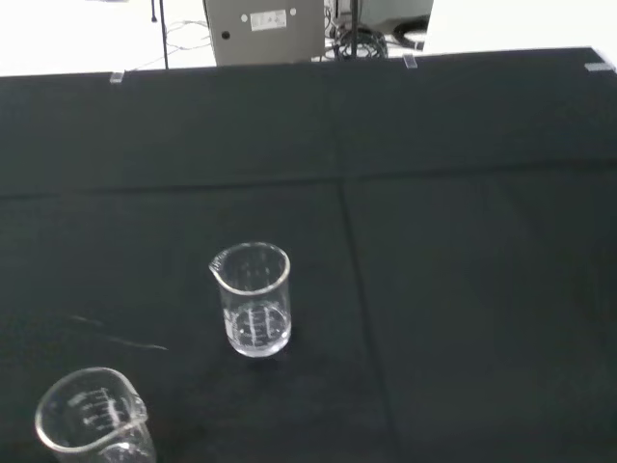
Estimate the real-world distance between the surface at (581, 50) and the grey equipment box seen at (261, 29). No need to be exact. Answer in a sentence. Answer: Measured point to point, the surface at (581, 50) and the grey equipment box seen at (261, 29) are 1.36 m apart.
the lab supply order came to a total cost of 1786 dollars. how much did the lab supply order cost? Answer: 1786 dollars
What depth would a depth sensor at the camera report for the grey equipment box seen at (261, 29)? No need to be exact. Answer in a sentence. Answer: The grey equipment box seen at (261, 29) has a depth from the camera of 2.16 m.
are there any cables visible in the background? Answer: yes, there are some dark tangled cables near the top of the photo.
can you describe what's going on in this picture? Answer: two clear beakers with white markings sit on a dark, creased surface, one near the middle and the other cut off at the bottom left. behind the surface there's a grey panel or box with a white label, plus some tangled cables on a bright floor.
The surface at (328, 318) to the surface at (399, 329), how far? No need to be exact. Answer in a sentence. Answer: Going straight from the surface at (328, 318) to the surface at (399, 329) covers 0.07 m.
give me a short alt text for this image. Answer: two transparent beakers on a black covered surface with cables and a grey panel behind.
